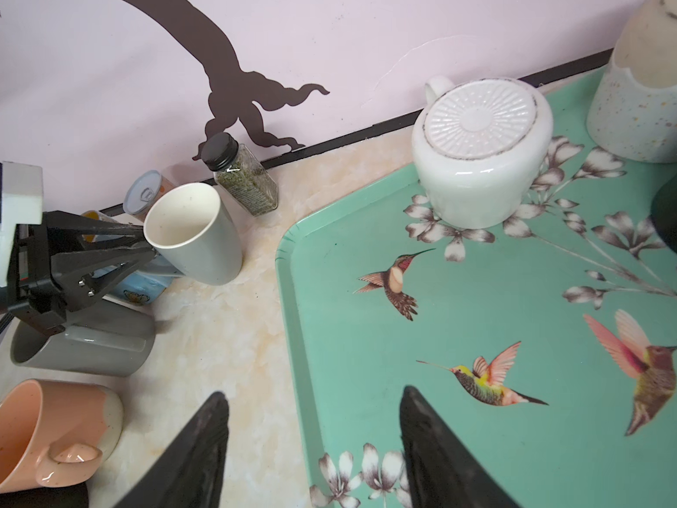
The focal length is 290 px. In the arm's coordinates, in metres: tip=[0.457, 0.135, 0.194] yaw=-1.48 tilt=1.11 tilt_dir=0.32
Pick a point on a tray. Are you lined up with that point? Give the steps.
Tray: at (568, 262)
Going straight down, the gripper lands at: (404, 428)
Offset right in the picture ≈ 0.145 m
Offset up in the picture ≈ 0.099 m
Picture right, in the arm's axes = (cos(yaw), sin(yaw)) = (cos(-1.48), sin(-1.48)) = (0.091, -0.996)
Picture up, in the arm's axes = (-sin(yaw), cos(yaw)) = (0.996, 0.091)
Move = offset right × picture right + offset up × picture up = 0.145 × (0.091, -0.996) + 0.099 × (0.996, 0.091) = (0.112, -0.135) m
Goal = tip + move = (0.457, 0.135) + (0.112, -0.135) = (0.569, 0.000) m
Distance to move = √(0.112² + (-0.135)²) = 0.175 m
Lined up (within 0.02 m)? 0.175 ≥ 0.02, so no
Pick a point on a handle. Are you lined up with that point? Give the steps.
Handle: at (56, 473)
Going straight down, the gripper lands at: (404, 428)
Offset right in the picture ≈ -0.287 m
Offset up in the picture ≈ -0.026 m
Picture right, in the arm's axes = (cos(yaw), sin(yaw)) = (cos(-1.48), sin(-1.48)) = (0.091, -0.996)
Picture up, in the arm's axes = (-sin(yaw), cos(yaw)) = (0.996, 0.091)
Move = offset right × picture right + offset up × picture up = -0.287 × (0.091, -0.996) + (-0.026) × (0.996, 0.091) = (-0.052, 0.283) m
Goal = tip + move = (0.457, 0.135) + (-0.052, 0.283) = (0.405, 0.418) m
Distance to move = √((-0.052)² + 0.283²) = 0.288 m
Lined up (within 0.02 m)? 0.288 ≥ 0.02, so no
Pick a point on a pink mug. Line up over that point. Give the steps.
Pink mug: at (53, 432)
Going straight down, the gripper lands at: (404, 428)
Offset right in the picture ≈ -0.311 m
Offset up in the picture ≈ 0.003 m
Picture right, in the arm's axes = (cos(yaw), sin(yaw)) = (cos(-1.48), sin(-1.48)) = (0.091, -0.996)
Picture up, in the arm's axes = (-sin(yaw), cos(yaw)) = (0.996, 0.091)
Move = offset right × picture right + offset up × picture up = -0.311 × (0.091, -0.996) + 0.003 × (0.996, 0.091) = (-0.025, 0.310) m
Goal = tip + move = (0.457, 0.135) + (-0.025, 0.310) = (0.432, 0.445) m
Distance to move = √((-0.025)² + 0.310²) = 0.311 m
Lined up already (within 0.02 m)? 0.311 ≥ 0.02, so no
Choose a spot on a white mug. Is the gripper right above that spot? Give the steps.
White mug: at (186, 208)
Going straight down, the gripper lands at: (404, 428)
Offset right in the picture ≈ -0.182 m
Offset up in the picture ≈ 0.195 m
Picture right, in the arm's axes = (cos(yaw), sin(yaw)) = (cos(-1.48), sin(-1.48)) = (0.091, -0.996)
Picture up, in the arm's axes = (-sin(yaw), cos(yaw)) = (0.996, 0.091)
Move = offset right × picture right + offset up × picture up = -0.182 × (0.091, -0.996) + 0.195 × (0.996, 0.091) = (0.178, 0.199) m
Goal = tip + move = (0.457, 0.135) + (0.178, 0.199) = (0.635, 0.334) m
Distance to move = √(0.178² + 0.199²) = 0.267 m
Lined up (within 0.02 m)? 0.267 ≥ 0.02, so no
